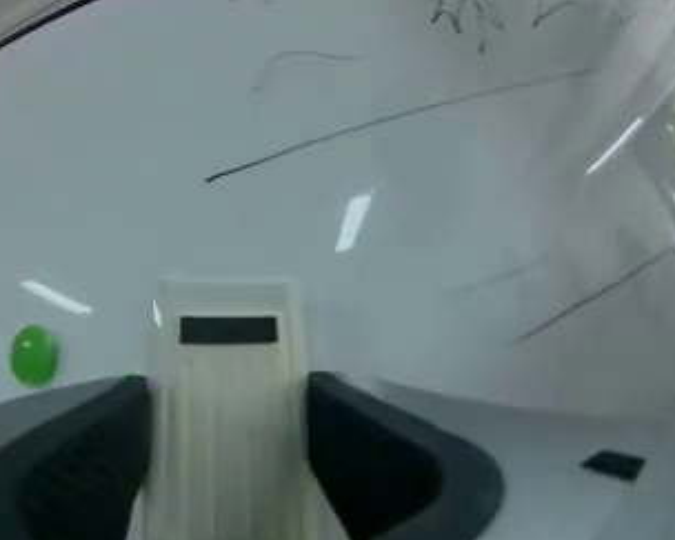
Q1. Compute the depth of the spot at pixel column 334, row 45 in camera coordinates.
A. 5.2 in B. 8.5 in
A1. B.

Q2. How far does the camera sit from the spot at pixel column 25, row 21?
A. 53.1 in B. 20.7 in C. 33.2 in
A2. C.

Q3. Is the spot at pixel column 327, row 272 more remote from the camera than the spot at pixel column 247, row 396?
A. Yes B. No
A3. A.

